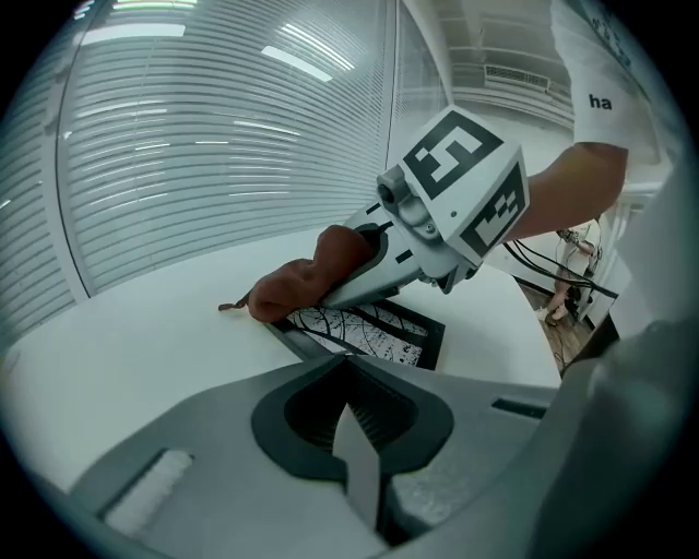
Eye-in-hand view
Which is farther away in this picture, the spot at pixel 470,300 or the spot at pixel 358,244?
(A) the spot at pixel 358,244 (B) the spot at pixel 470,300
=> B
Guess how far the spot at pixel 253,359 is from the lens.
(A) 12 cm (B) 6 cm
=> A
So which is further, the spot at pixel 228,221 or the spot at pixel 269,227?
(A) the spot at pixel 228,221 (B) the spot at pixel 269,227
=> B
